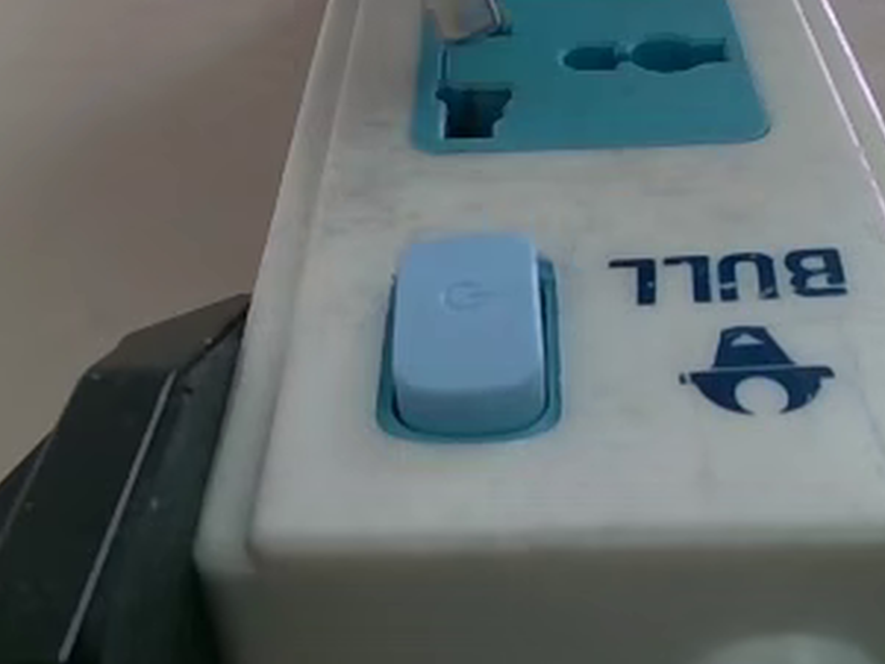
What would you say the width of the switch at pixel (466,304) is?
about 1.1 centimetres

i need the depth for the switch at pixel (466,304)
about 8.6 centimetres

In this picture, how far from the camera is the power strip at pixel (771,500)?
about 7.4 centimetres

